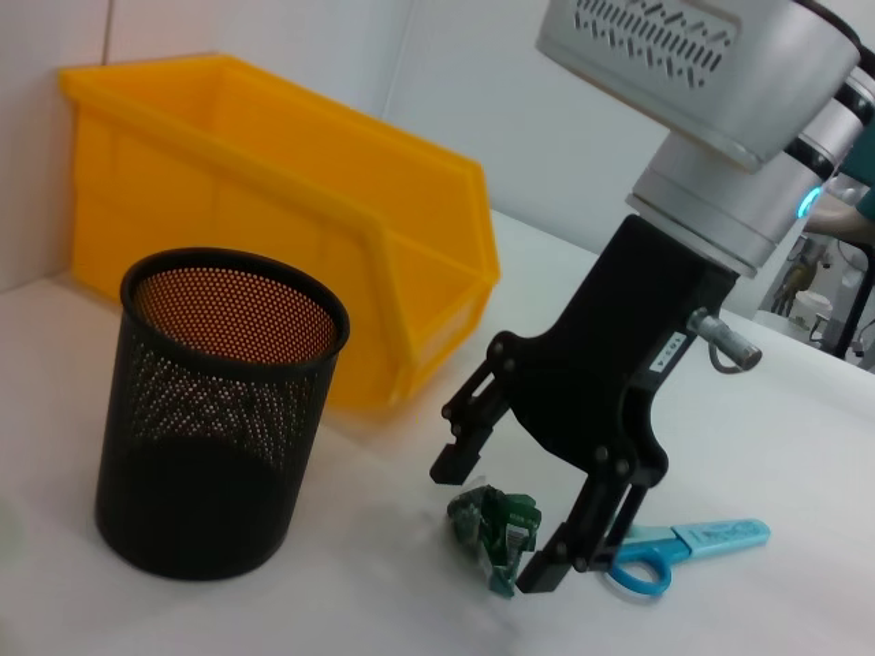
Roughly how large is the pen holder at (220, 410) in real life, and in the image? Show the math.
Actual span: about 12.8 cm
Edge pixels: (202, 579), (242, 252)
Apparent span = sqrt((242 - 202)^2 + (579 - 252)^2) = 329 px
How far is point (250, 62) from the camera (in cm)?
56.6
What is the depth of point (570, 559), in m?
0.324
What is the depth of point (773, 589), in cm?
42.5
